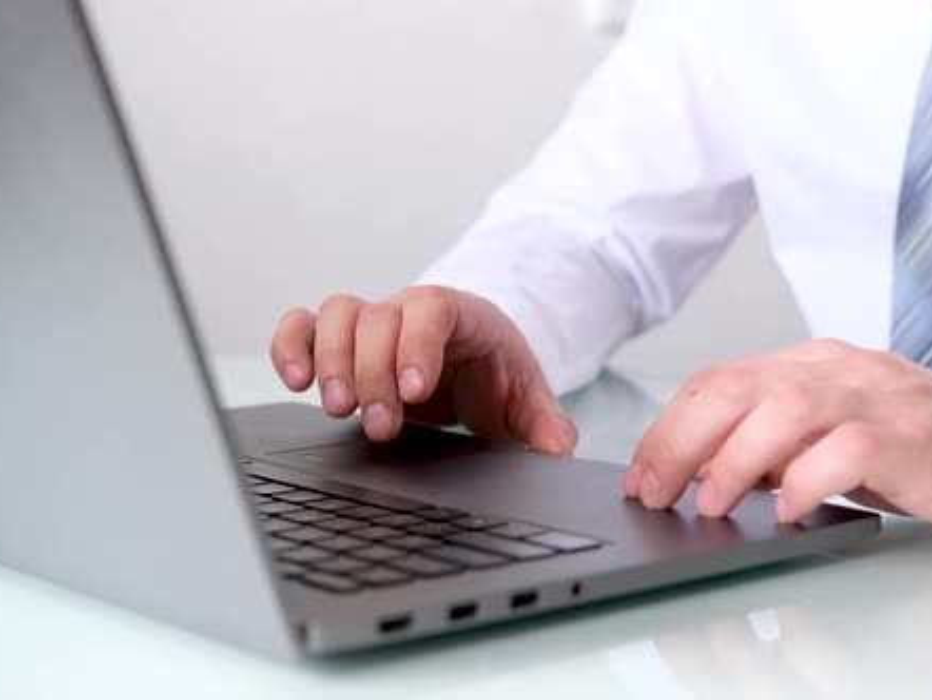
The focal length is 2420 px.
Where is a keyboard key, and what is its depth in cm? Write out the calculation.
Pixel: (500, 545)
Edges: (450, 536), (551, 555)
Size in pixels = √((551 - 450)² + (555 - 536)²) = 103 px
Actual size ≈ 3.9 cm
Depth = focal length · actual size / size in pixels = 2420 · 3.9 / 103 = 91.6 cm
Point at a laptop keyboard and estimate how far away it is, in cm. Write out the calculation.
Pixel: (393, 536)
Edges: (266, 528), (599, 545)
Size in pixels = √((599 - 266)² + (545 - 528)²) = 333 px
Actual size ≈ 12.9 cm
Depth = focal length · actual size / size in pixels = 2420 · 12.9 / 333 = 93.7 cm
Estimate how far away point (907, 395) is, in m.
1.059
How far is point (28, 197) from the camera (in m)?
0.816
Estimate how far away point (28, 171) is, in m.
0.811
